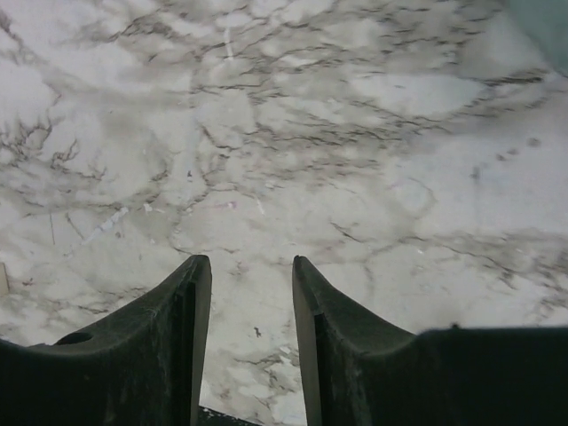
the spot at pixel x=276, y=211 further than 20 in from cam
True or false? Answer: false
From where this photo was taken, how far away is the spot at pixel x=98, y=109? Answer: around 28.2 cm
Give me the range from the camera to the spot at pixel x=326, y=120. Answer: around 25.5 cm
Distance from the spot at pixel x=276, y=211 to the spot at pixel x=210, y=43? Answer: around 12.3 cm
